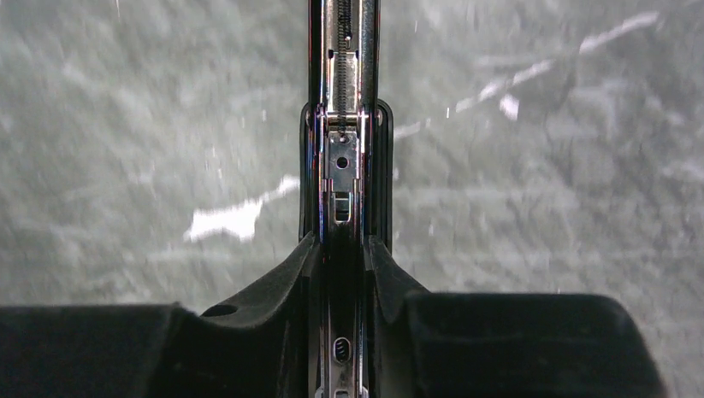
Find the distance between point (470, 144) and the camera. Point (470, 144) lies at roughly 152 mm from the camera.
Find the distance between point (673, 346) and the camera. Point (673, 346) lies at roughly 160 mm from the camera.
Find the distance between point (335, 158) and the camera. Point (335, 158) lies at roughly 126 mm from the camera.
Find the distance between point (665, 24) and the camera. Point (665, 24) lies at roughly 139 mm from the camera.
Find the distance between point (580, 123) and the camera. Point (580, 123) lies at roughly 147 mm from the camera.
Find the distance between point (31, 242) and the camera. Point (31, 242) lies at roughly 176 mm from the camera.
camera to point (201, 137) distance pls The camera is separated from point (201, 137) by 161 mm.
